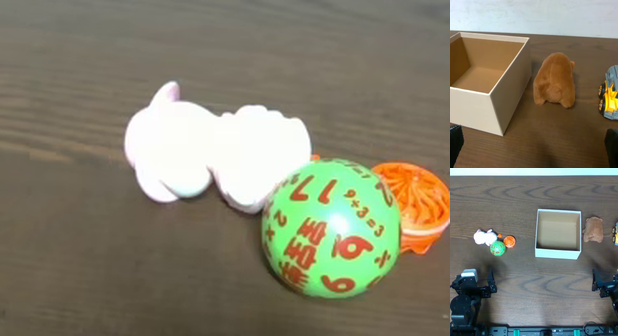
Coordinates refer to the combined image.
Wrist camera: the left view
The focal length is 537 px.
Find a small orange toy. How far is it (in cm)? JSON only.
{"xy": [419, 201], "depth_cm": 28.5}
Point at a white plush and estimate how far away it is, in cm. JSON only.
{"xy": [206, 150], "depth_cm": 28.4}
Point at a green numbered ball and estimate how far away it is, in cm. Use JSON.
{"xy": [329, 229], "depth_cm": 22.7}
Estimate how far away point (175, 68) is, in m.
0.400
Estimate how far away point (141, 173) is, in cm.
29.2
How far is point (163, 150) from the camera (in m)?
0.280
